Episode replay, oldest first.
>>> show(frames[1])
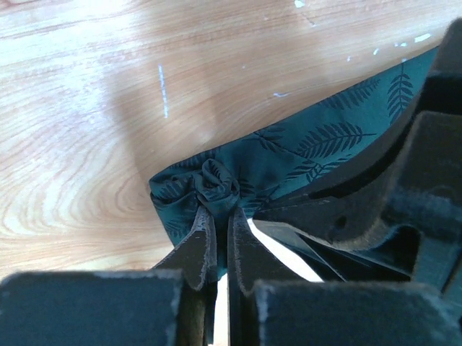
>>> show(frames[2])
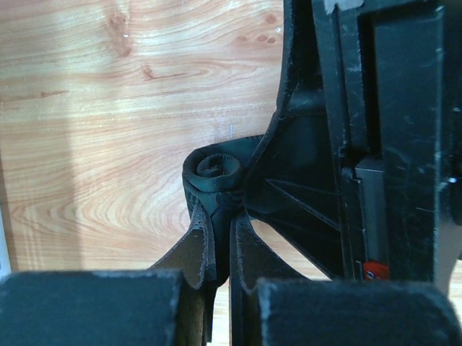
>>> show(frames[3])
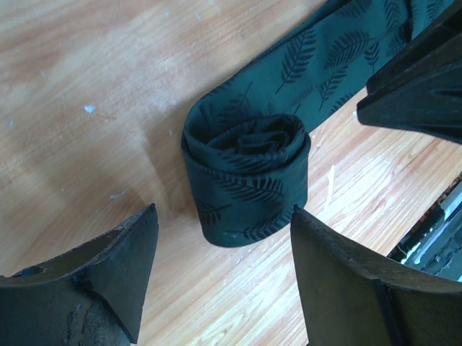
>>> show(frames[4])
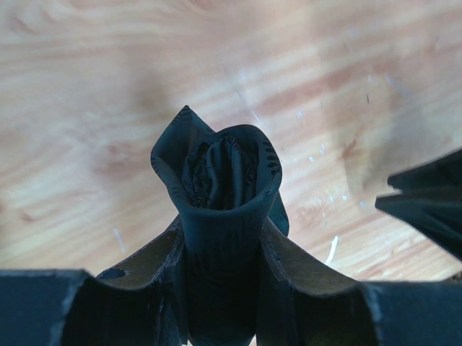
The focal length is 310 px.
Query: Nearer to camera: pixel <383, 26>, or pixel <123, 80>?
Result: Pixel <123, 80>.
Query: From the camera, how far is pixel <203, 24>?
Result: 21.4 cm.
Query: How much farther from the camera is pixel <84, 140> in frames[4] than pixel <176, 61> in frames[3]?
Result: 7.2 cm.
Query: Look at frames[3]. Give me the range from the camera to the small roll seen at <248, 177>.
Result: 13.0 cm.
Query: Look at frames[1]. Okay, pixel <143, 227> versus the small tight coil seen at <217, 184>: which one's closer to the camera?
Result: The small tight coil seen at <217, 184>.
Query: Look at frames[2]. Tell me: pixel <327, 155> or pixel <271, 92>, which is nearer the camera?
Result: Pixel <327, 155>.
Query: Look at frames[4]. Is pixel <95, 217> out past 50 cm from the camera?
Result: No.
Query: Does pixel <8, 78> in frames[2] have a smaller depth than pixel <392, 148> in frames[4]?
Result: Yes.
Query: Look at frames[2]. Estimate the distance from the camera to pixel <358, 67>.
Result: 6.7 cm.
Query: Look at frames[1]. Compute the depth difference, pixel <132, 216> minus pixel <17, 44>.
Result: 4.1 cm.
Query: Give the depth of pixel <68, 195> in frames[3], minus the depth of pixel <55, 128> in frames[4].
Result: -7.6 cm.
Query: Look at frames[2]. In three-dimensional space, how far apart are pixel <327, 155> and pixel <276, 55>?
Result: 9.4 cm.
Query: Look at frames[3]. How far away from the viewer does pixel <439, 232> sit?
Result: 33.0 cm.
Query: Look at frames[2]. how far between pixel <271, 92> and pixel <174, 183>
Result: 8.1 cm.
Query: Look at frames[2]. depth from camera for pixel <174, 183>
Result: 20.0 cm.
